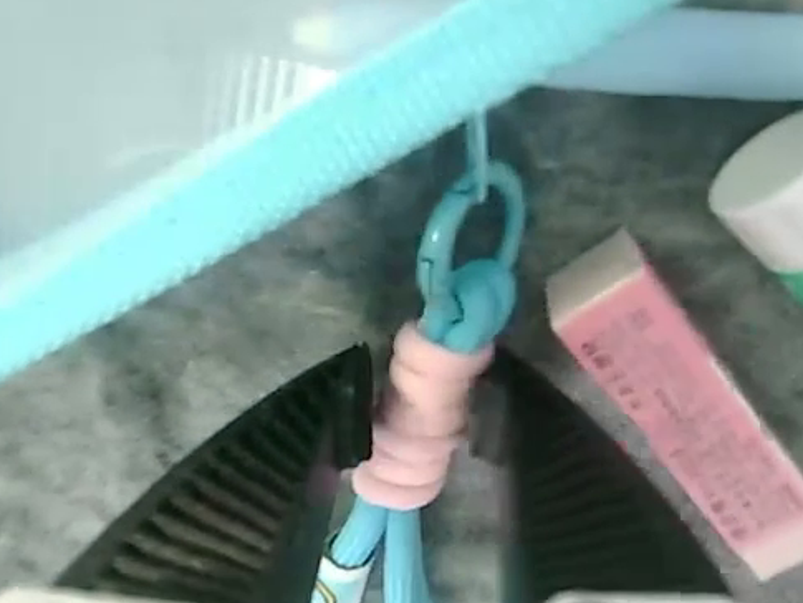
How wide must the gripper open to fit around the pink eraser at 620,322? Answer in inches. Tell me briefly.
It's about 0.6 inches across.
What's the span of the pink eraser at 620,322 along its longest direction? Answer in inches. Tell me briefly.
It's 2.3 inches long.
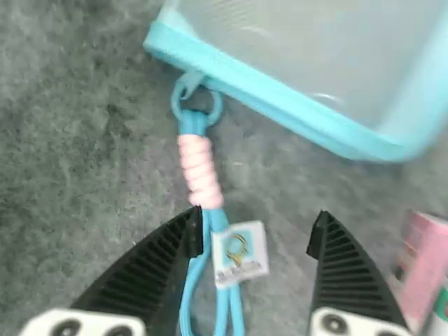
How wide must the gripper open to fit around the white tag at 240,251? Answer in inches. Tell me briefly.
It's about 1.1 inches across.
